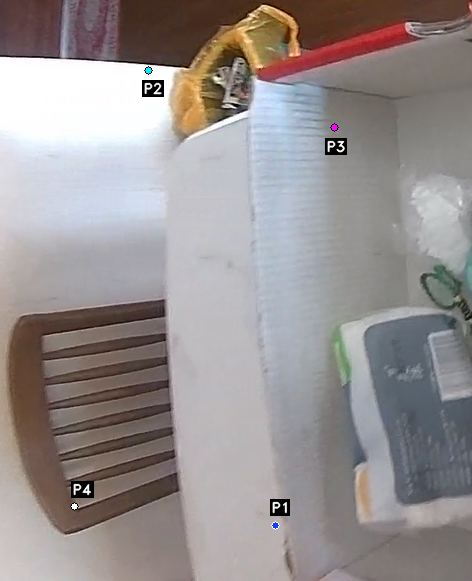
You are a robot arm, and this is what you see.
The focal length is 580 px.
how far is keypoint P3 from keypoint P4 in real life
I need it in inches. Approximately 41.0 in.
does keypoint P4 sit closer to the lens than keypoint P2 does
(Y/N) Y
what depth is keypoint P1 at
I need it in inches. Depth: 19.3 in.
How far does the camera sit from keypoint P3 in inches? 11.9 in.
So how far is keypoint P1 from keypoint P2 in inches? Estimated: 42.8 in.
